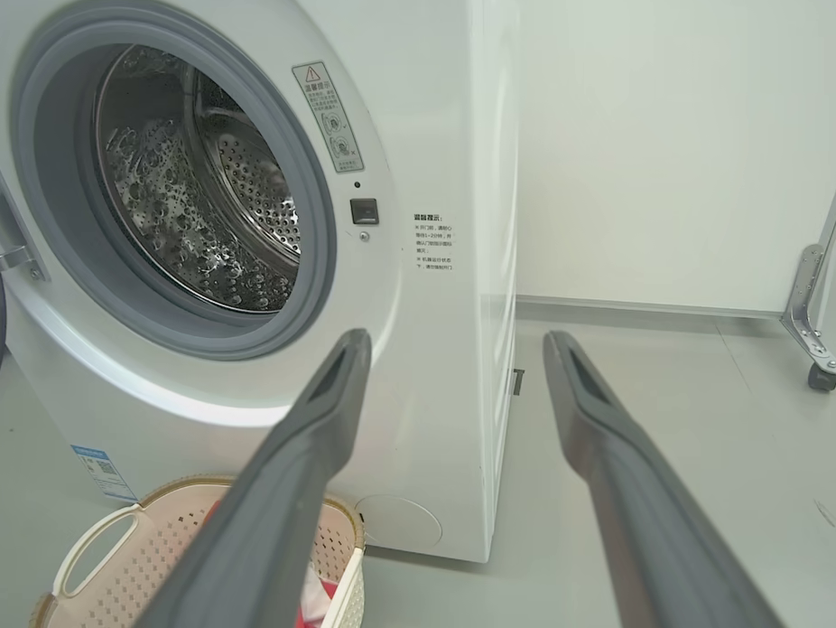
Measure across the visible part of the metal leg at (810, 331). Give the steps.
Actual size: about 25.7 cm
Opposite edges: (799, 262), (820, 389)
Size in pixels = sqrt((820 - 799)^2 + (389 - 262)^2) = 129 px
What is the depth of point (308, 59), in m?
0.313
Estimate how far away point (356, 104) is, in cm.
31.9
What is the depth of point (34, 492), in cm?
72.3
